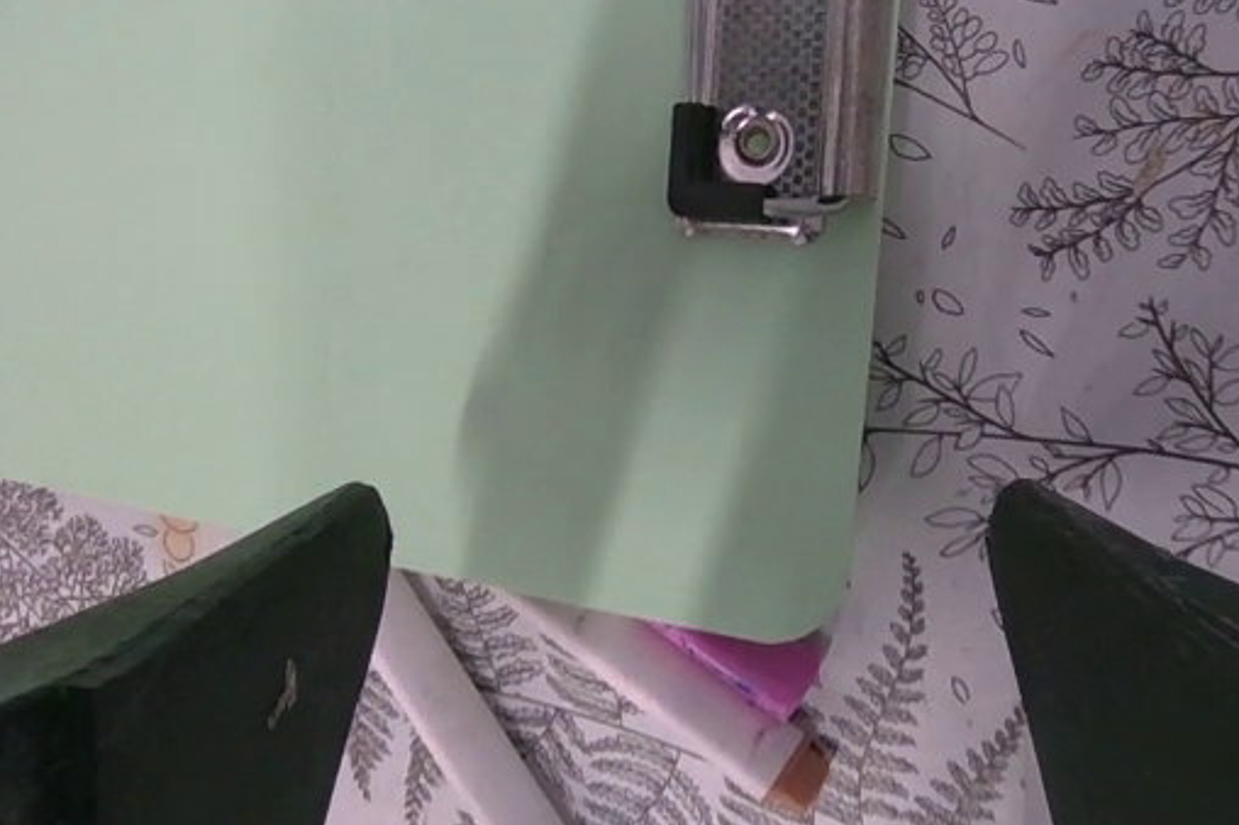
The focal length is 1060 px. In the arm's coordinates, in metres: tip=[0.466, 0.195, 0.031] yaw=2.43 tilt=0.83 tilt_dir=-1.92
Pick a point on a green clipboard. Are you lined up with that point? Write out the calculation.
Green clipboard: at (169, 67)
Where the gripper would land, going straight down: (707, 491)
Error right in the image ≈ -0.108 m
Error up in the image ≈ 0.069 m
Image right, in the arm's axes = (cos(yaw), sin(yaw)) = (cos(2.43), sin(2.43)) = (-0.757, 0.653)
Image up, in the arm's axes = (-sin(yaw), cos(yaw)) = (-0.653, -0.757)
Move = error right · image right + error up · image up = -0.108 · (-0.757, 0.653) + 0.069 · (-0.653, -0.757) = (0.037, -0.123) m
New position = tip + move = (0.466, 0.195) + (0.037, -0.123) = (0.503, 0.072) m
Distance to move = √(0.037² + (-0.123)²) = 0.128 m
Lined up (within 0.02 m)? 0.128 ≥ 0.02, so no
